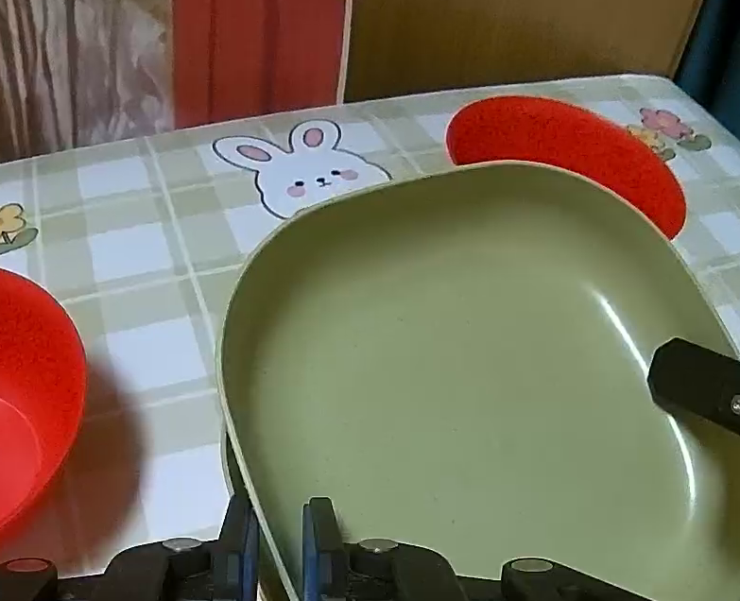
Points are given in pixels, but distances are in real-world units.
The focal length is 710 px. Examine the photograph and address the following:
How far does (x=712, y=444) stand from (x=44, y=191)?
1.067ft

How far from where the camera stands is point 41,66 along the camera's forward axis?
0.363m

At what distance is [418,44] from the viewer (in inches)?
18.36

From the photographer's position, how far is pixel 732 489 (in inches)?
7.07

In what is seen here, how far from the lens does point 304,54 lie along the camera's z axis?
1.380ft

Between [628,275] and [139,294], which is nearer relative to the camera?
[628,275]

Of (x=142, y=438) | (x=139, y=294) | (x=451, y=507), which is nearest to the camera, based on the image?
(x=451, y=507)

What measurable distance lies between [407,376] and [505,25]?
38.6 centimetres

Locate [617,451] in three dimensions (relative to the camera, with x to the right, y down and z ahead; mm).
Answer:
(72, 42, 192)

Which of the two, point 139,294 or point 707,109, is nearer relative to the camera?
point 139,294

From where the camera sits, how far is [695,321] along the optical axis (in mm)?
196

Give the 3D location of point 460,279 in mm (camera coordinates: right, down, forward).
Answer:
(27, -6, 209)

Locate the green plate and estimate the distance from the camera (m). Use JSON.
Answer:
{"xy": [470, 369], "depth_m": 0.197}

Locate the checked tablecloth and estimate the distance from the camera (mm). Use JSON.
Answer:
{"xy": [139, 236], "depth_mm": 322}

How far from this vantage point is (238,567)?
103mm

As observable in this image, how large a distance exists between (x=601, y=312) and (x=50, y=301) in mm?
181

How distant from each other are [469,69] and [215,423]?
35.8 cm

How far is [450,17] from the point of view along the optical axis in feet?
1.524

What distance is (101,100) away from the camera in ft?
1.300
